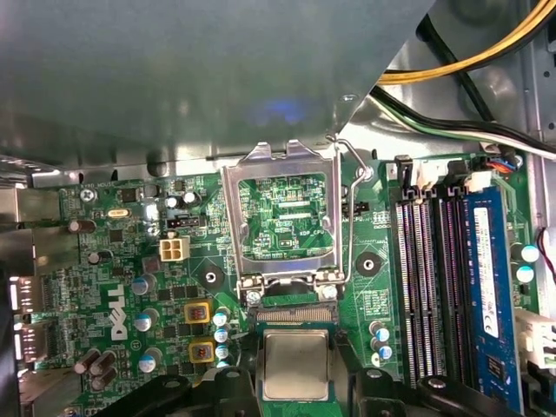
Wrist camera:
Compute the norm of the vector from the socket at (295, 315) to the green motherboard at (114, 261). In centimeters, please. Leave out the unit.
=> 9.1
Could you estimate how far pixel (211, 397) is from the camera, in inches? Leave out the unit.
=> 3.9
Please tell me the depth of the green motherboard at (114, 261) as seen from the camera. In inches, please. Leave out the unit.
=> 6.5
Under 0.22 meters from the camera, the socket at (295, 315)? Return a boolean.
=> true
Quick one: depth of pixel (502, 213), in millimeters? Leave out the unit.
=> 131
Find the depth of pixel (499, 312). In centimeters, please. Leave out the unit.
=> 13.7
